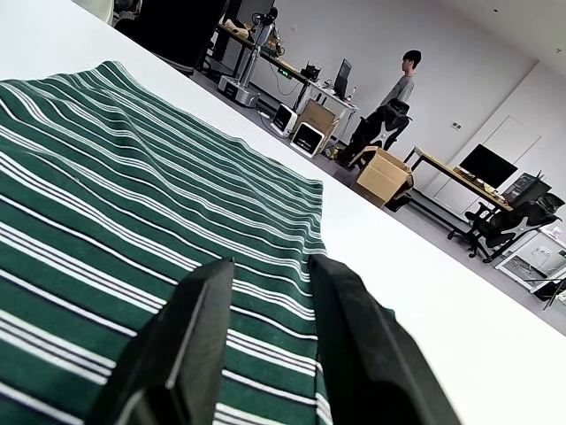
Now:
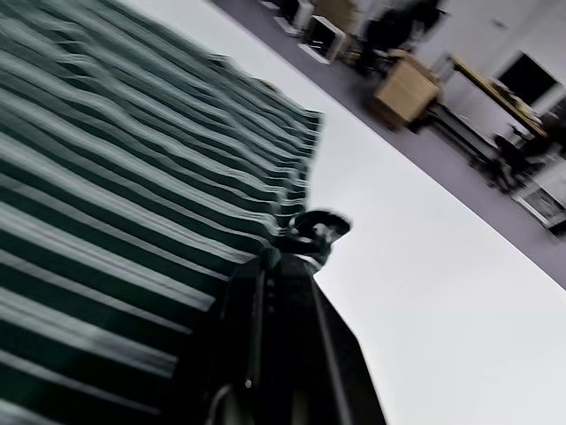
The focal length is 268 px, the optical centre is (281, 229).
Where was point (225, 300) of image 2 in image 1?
on the gripper
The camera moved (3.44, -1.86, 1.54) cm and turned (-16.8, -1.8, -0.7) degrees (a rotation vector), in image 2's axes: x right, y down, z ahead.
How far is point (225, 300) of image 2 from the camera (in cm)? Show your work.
Match in image 1: it moves with the camera, so can't triangulate
Estimated depth: about 6.9 cm
